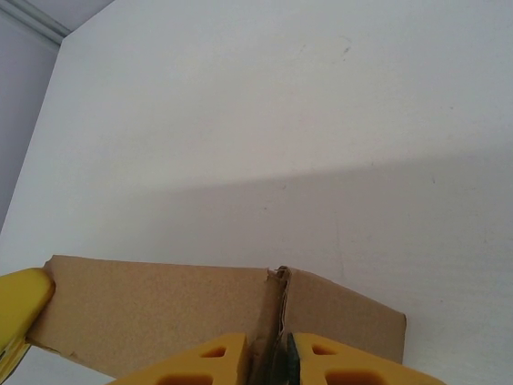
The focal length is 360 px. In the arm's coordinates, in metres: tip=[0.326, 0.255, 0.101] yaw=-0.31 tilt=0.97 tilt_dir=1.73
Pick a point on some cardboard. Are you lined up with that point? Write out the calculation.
Cardboard: at (116, 318)
Where the gripper would land, going straight down: (276, 353)
Offset right in the image ≈ -0.062 m
Offset up in the image ≈ 0.011 m
Image right, in the arm's axes = (cos(yaw), sin(yaw)) = (cos(-0.31), sin(-0.31)) = (0.952, -0.305)
Image up, in the arm's axes = (-sin(yaw), cos(yaw)) = (0.305, 0.952)
Move = offset right * image right + offset up * image up = -0.062 * (0.952, -0.305) + 0.011 * (0.305, 0.952) = (-0.056, 0.029) m
Goal = tip + move = (0.326, 0.255) + (-0.056, 0.029) = (0.270, 0.284) m
Distance to move = sqrt((-0.056)^2 + 0.029^2) = 0.063 m
Lined up (within 0.02 m)? 0.063 >= 0.02, so no
